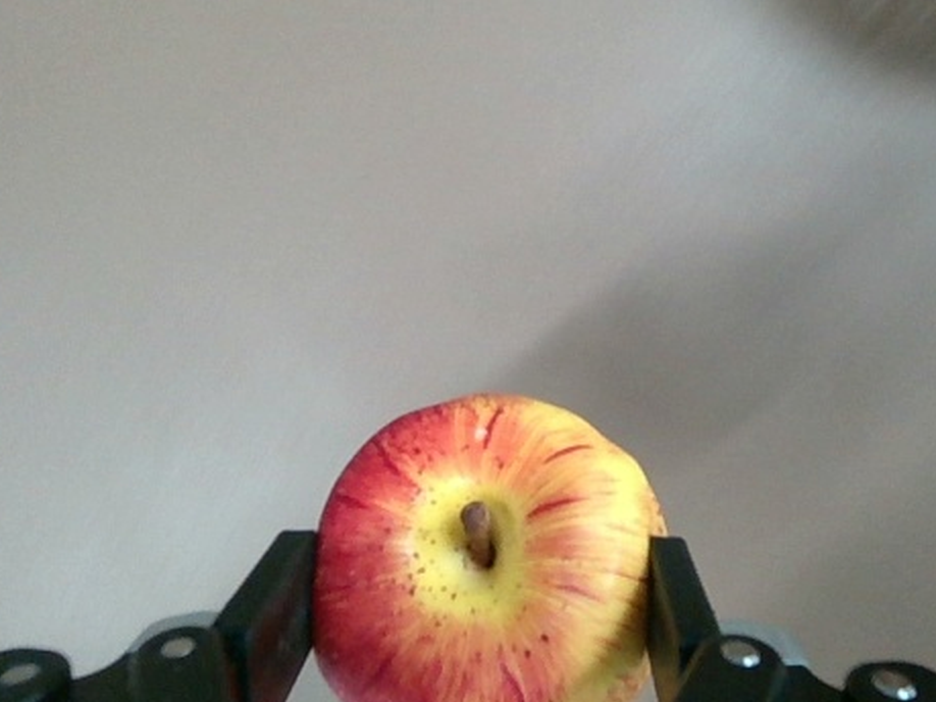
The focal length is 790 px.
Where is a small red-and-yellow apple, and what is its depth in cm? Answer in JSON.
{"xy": [480, 596], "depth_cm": 13.8}
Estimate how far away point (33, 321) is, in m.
0.314
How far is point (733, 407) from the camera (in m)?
0.329
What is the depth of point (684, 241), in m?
0.333
